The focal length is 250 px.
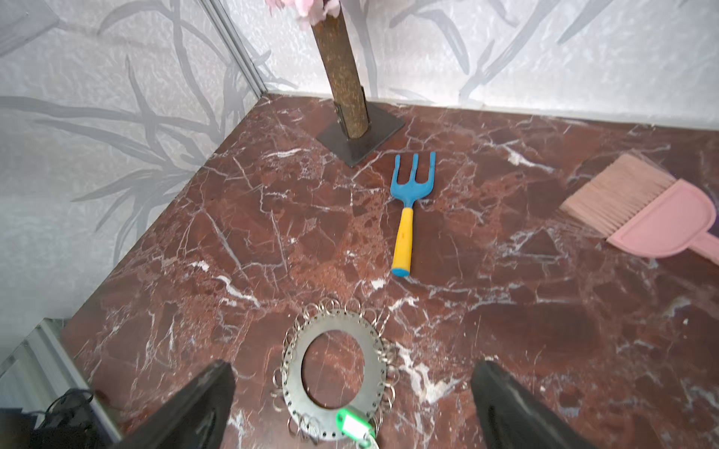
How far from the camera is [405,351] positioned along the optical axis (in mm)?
319

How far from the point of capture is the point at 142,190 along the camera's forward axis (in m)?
0.612

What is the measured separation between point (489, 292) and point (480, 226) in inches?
3.62

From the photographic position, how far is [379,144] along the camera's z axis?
20.02 inches

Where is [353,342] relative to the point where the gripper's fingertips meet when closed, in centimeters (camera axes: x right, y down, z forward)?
(0.2, 9.6, 24.5)

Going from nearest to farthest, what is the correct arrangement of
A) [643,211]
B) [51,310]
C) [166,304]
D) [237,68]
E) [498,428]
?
[498,428] < [643,211] < [166,304] < [51,310] < [237,68]

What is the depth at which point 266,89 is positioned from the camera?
776 mm

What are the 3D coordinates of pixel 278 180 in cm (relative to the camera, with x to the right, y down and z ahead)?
(-15.6, -9.2, 54.0)

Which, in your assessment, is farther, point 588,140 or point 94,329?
point 94,329

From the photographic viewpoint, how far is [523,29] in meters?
0.398

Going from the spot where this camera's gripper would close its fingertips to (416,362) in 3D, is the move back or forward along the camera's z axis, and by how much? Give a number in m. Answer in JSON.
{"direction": "forward", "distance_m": 0.215}

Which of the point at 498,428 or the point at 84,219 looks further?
the point at 84,219

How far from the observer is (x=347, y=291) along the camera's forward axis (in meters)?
0.377

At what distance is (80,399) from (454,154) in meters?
0.718

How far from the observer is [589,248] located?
0.318m

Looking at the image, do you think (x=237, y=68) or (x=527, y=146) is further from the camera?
(x=237, y=68)

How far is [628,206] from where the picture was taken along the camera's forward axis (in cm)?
32.3

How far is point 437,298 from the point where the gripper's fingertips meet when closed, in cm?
27.2

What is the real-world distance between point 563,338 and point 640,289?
0.103 m

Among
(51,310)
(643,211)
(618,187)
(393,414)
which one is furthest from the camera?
(51,310)

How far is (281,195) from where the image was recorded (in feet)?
1.691

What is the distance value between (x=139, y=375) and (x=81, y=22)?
1.956 ft

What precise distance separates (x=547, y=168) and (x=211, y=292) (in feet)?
1.912

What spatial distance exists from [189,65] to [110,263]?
1.595ft

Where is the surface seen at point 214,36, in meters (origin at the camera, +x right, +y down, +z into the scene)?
(-0.351, -0.456, 0.649)

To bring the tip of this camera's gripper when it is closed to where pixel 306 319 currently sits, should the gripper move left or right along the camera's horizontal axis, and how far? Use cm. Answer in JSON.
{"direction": "left", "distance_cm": 6.7}

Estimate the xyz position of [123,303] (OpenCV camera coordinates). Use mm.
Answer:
(-441, 140, 489)
